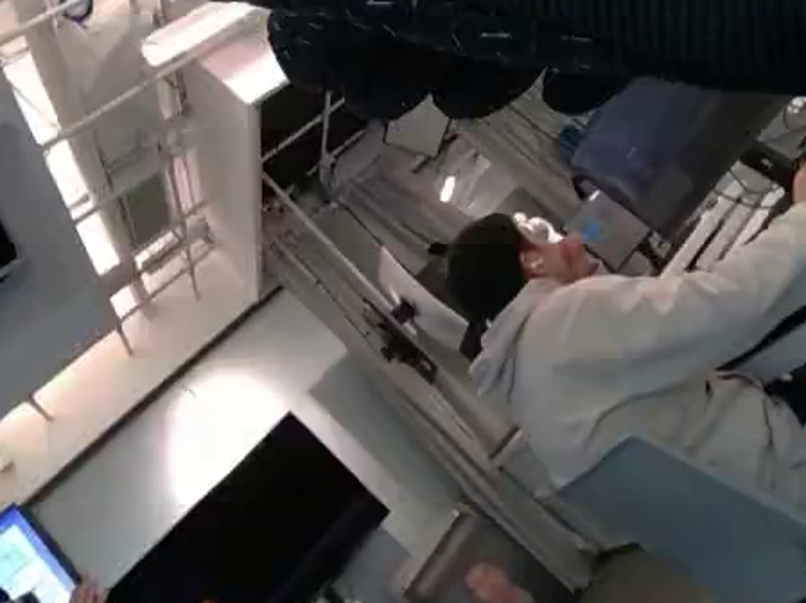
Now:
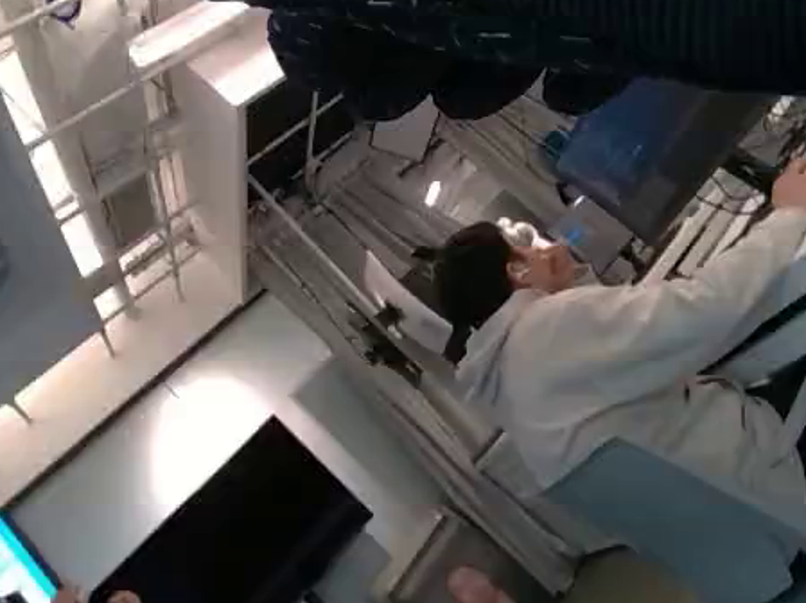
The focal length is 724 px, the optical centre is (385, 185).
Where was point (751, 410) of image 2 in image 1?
[771, 408]
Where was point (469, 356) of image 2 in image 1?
[484, 350]
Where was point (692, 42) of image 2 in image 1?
on the gripper
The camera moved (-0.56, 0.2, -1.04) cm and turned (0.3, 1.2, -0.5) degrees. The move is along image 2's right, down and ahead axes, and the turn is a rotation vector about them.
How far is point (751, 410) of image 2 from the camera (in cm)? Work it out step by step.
In image 1: (771, 408)
Lens distortion: small
With the camera's turn undone = (771, 408) rotated by (-0.3, -1.2, 0.5) degrees = (750, 413)
Shift in y = 413 − 410 = 3 px, too small to triangulate
Estimated depth ≈ 111.2 cm
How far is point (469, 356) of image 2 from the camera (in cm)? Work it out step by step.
In image 1: (484, 350)
Lens distortion: small
With the camera's turn undone = (484, 350) rotated by (-0.3, -1.2, 0.5) degrees = (467, 354)
Shift in x = 467 − 469 = -2 px, too small to triangulate
Estimated depth ≈ 118.2 cm
